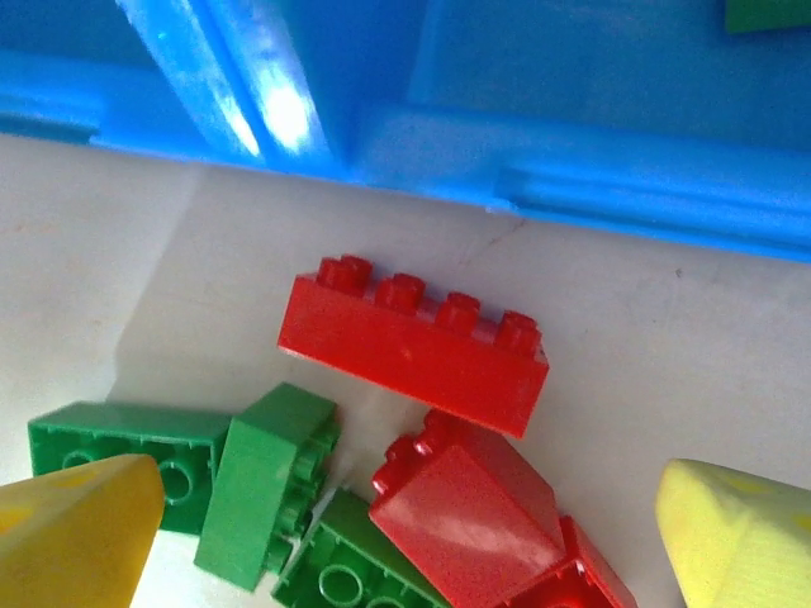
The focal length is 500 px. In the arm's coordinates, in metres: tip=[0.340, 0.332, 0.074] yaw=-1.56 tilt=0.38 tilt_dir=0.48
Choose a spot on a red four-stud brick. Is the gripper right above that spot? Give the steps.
Red four-stud brick: at (412, 342)
Where the gripper would land: (432, 421)
Gap right in the picture ≈ -0.005 m
Gap up in the picture ≈ 0.021 m
Picture right, in the arm's axes = (cos(yaw), sin(yaw)) = (cos(-1.56), sin(-1.56)) = (0.011, -1.000)
Picture up, in the arm's axes = (-sin(yaw), cos(yaw)) = (1.000, 0.011)
Move = gap right * picture right + gap up * picture up = -0.005 * (0.011, -1.000) + 0.021 * (1.000, 0.011) = (0.021, 0.005) m
Goal = tip + move = (0.340, 0.332) + (0.021, 0.005) = (0.361, 0.337) m
Distance to move = sqrt(0.021^2 + 0.005^2) = 0.022 m
Lined up (within 0.02 m)? 0.022 >= 0.02, so no
